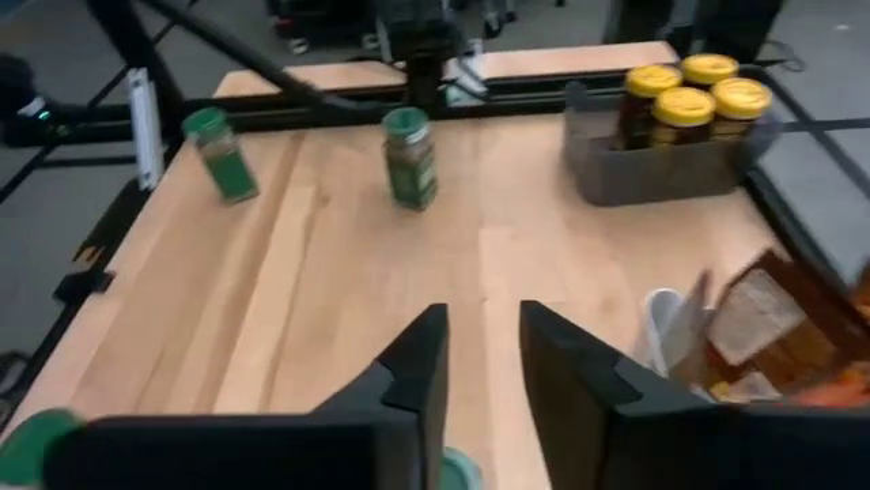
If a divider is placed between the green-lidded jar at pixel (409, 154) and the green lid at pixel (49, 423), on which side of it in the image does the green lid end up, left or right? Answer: left
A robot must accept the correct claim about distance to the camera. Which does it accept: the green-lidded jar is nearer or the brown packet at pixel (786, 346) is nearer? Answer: the brown packet is nearer
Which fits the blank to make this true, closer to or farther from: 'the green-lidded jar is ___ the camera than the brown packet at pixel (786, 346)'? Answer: farther from
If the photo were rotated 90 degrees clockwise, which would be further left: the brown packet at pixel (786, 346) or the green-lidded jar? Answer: the brown packet
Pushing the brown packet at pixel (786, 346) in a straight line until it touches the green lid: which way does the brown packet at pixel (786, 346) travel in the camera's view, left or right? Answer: left
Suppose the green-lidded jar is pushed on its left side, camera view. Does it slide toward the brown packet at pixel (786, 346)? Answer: yes
